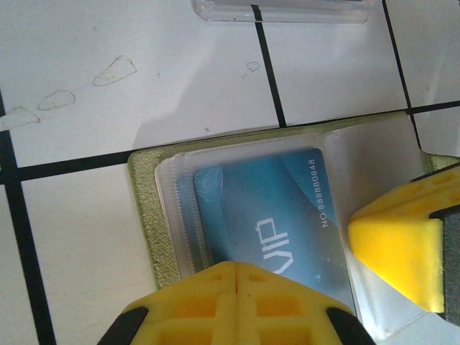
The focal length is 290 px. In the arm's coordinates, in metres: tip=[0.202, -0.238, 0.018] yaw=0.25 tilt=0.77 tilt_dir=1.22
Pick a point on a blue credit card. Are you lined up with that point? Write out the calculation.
Blue credit card: at (267, 212)
Going straight down, the gripper lands at: (217, 271)
Offset right in the picture ≈ 0.015 m
Offset up in the picture ≈ 0.022 m
Picture right, in the arm's axes = (cos(yaw), sin(yaw)) = (cos(0.25), sin(0.25)) = (0.969, 0.247)
Picture up, in the arm's axes = (-sin(yaw), cos(yaw)) = (-0.247, 0.969)
Move = offset right × picture right + offset up × picture up = 0.015 × (0.969, 0.247) + 0.022 × (-0.247, 0.969) = (0.009, 0.025) m
Target = tip + move = (0.202, -0.238) + (0.009, 0.025) = (0.211, -0.213) m
Length of the move = √(0.009² + 0.025²) = 0.027 m
Lined up (within 0.02 m)? 0.027 ≥ 0.02, so no
